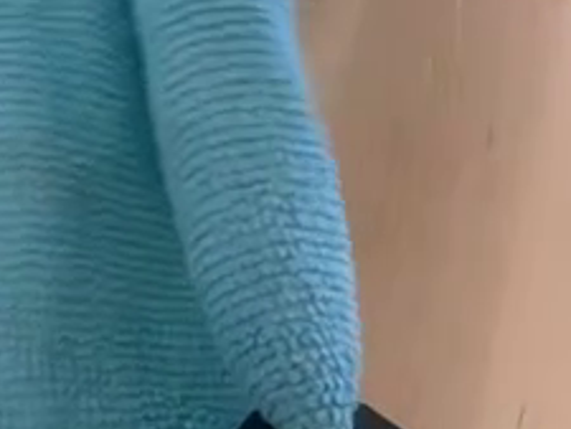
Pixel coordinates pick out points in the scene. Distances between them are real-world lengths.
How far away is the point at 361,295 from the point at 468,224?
0.029 meters

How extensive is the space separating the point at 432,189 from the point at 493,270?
0.064 feet

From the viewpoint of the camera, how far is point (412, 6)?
0.172 meters

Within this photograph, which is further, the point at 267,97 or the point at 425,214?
the point at 425,214

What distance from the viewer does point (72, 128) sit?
0.115m

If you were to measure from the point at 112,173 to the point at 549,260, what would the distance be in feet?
0.308

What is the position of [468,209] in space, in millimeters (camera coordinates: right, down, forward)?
(35, -1, 162)

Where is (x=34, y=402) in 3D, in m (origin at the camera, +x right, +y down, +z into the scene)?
(-0.033, 0.024, 0.102)

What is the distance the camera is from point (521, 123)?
17.4 cm

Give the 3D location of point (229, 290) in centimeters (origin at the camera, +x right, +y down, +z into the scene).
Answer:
(-0.7, 1.0, 10.3)

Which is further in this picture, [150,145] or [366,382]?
[366,382]

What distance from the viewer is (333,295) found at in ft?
0.334

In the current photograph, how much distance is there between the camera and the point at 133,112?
0.117 meters

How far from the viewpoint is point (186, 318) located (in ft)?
0.353

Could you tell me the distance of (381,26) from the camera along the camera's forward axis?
167mm

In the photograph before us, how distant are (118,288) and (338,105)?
6.5 cm

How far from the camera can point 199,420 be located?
0.103m

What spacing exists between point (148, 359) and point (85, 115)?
0.036 meters

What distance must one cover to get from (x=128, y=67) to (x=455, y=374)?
79 millimetres

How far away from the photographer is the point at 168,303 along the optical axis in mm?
109

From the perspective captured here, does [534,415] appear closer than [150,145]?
No
